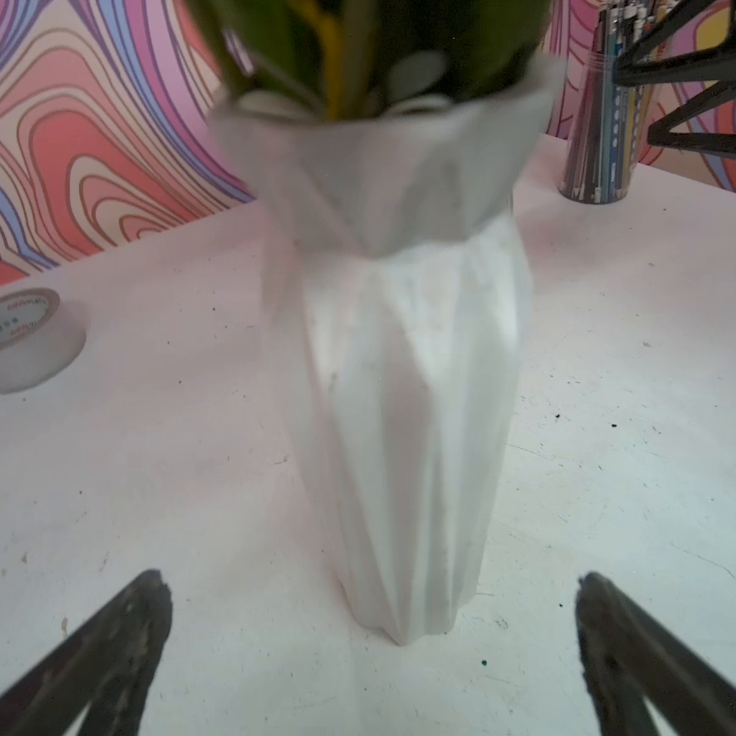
need to line the fingers up with the tape roll at [16, 341], which way, left or right?
[1] left
[2] right
1
To get the tool pointing straight at the white vase at [396, 269], which way do I go and by how much?
[1] right by 0.6 cm, down by 6.6 cm
[2] right by 0.6 cm, up by 6.6 cm
2
tcp to the tape roll at [16, 341] along the approach axis, how far
[1] 27.1 cm
[2] 58.6 cm
[3] 126.5 cm
[4] 273.2 cm
1
Tell me whether the jaws would still fall short of the white vase at [396, 269] once pushed 5 cm along their axis.
[1] Yes
[2] No
2
